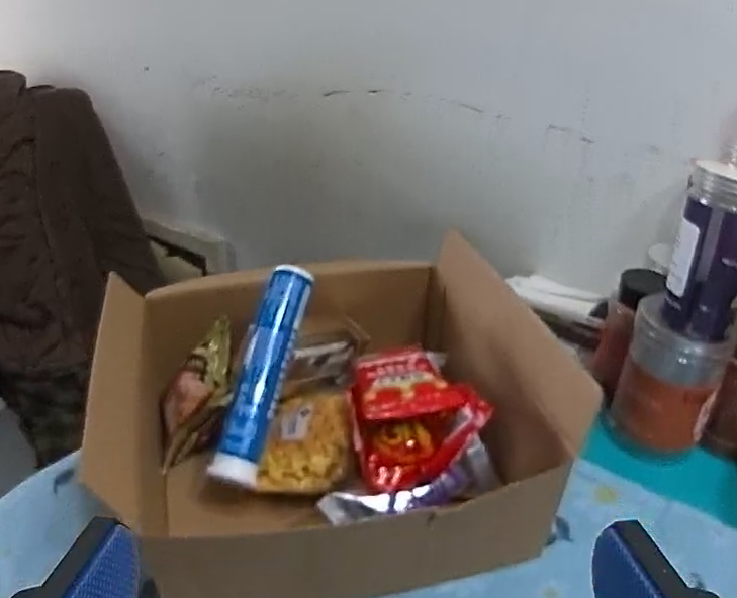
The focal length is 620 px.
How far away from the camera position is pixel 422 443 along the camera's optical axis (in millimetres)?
360

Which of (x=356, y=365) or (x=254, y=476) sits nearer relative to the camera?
(x=254, y=476)

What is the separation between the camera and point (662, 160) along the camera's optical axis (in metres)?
0.557

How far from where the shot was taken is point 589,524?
0.382m

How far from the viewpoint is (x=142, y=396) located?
382 millimetres

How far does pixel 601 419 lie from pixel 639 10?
0.387 meters

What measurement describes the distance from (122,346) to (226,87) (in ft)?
2.060

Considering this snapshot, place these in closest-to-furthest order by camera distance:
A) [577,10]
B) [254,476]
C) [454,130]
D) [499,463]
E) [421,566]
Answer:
[421,566], [254,476], [499,463], [577,10], [454,130]

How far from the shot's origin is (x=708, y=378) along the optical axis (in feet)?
1.321

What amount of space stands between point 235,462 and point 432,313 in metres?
0.215

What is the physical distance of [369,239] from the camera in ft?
2.739

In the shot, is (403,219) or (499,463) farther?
(403,219)

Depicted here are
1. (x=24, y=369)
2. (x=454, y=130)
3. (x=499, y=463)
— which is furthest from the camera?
(x=24, y=369)

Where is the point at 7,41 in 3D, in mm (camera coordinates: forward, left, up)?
(1334, 935, 692)

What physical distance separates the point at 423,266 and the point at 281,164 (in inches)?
17.74

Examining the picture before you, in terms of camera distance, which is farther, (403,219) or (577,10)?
(403,219)

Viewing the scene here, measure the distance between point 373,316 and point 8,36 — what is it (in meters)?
1.426

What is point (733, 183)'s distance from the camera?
0.346 meters

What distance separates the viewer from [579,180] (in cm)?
62.1

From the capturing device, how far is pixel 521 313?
1.259ft

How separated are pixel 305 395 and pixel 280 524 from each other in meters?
0.099

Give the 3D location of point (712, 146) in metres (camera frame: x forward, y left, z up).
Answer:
(0.519, -0.327, 0.151)

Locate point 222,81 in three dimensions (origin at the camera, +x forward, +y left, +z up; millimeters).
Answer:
(898, 221, 336)
